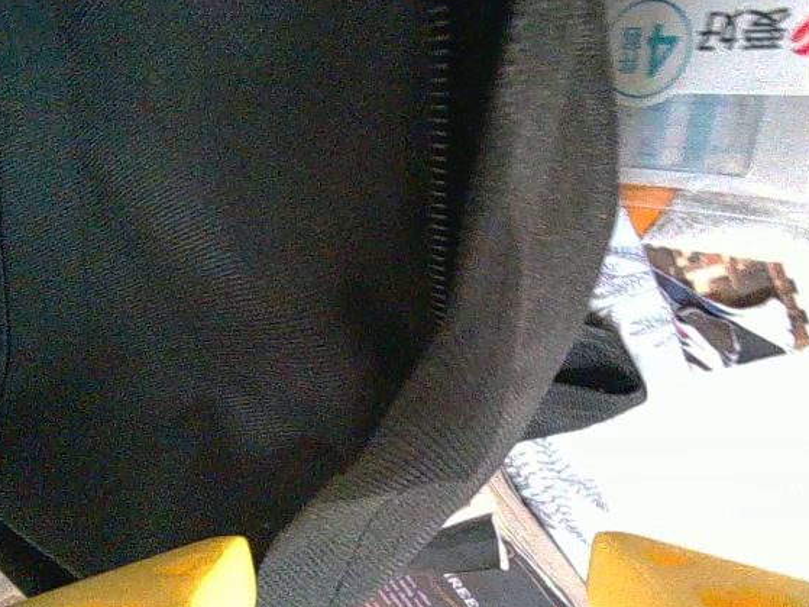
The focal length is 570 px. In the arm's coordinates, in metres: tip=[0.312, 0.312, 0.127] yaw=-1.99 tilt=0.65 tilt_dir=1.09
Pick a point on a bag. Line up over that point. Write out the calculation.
Bag: at (207, 287)
Spot straight below the gripper: (623, 354)
Gap right in the picture ≈ -0.106 m
Gap up in the picture ≈ 0.019 m
Picture right, in the arm's axes = (cos(yaw), sin(yaw)) = (cos(-1.99), sin(-1.99)) = (-0.407, -0.913)
Picture up, in the arm's axes = (-sin(yaw), cos(yaw)) = (0.913, -0.407)
Move = gap right × picture right + gap up × picture up = -0.106 × (-0.407, -0.913) + 0.019 × (0.913, -0.407) = (0.060, 0.089) m
Goal = tip + move = (0.312, 0.312) + (0.060, 0.089) = (0.372, 0.401) m
Distance to move = √(0.060² + 0.089²) = 0.107 m
Lined up already (within 0.02 m)? 0.107 ≥ 0.02, so no
